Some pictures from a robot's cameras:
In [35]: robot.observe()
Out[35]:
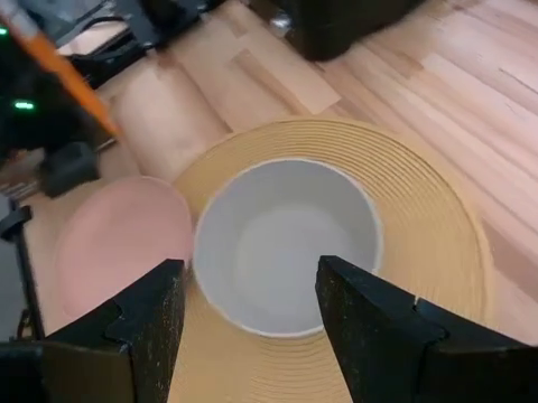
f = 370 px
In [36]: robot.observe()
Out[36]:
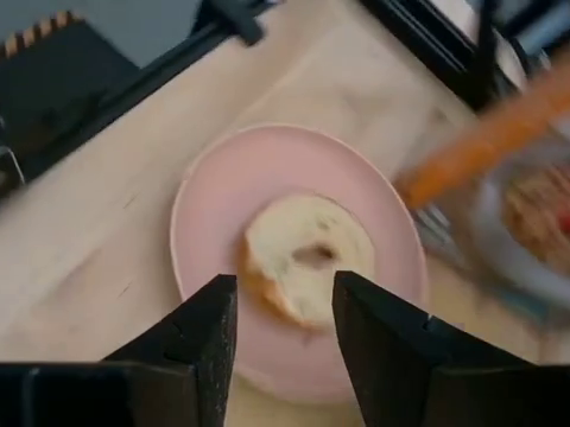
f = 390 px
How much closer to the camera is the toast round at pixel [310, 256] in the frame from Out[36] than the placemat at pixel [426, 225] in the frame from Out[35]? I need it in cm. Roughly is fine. 10 cm
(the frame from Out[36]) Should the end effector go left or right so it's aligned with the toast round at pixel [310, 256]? right
